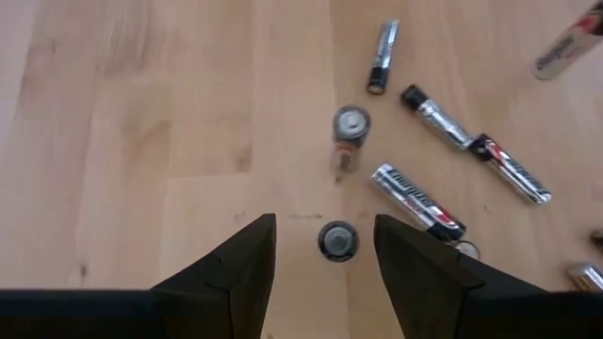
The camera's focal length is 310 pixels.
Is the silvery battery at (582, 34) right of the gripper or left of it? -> It's right for the silvery battery at (582, 34).
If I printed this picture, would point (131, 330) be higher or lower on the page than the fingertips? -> Point (131, 330) is lower in the picture.
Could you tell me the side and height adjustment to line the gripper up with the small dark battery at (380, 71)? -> Move the gripper 1.1 inches to the right and 2.0 inches up.
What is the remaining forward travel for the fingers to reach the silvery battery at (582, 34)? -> 2.0 inches ahead.
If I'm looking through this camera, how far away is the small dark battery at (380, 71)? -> 6.2 inches or so.
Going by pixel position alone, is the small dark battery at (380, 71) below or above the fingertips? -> In the photo, the small dark battery at (380, 71) is above the fingertips.
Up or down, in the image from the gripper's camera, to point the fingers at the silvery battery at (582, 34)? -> It has to go up to point at the silvery battery at (582, 34).
